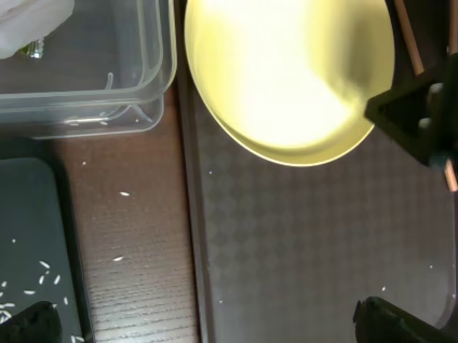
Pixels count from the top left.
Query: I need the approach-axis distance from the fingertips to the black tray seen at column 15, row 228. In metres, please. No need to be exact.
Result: 0.12 m
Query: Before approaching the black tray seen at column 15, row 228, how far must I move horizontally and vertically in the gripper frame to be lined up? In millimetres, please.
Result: 124 mm to the left / 48 mm down
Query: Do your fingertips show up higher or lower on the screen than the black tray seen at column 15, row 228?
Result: lower
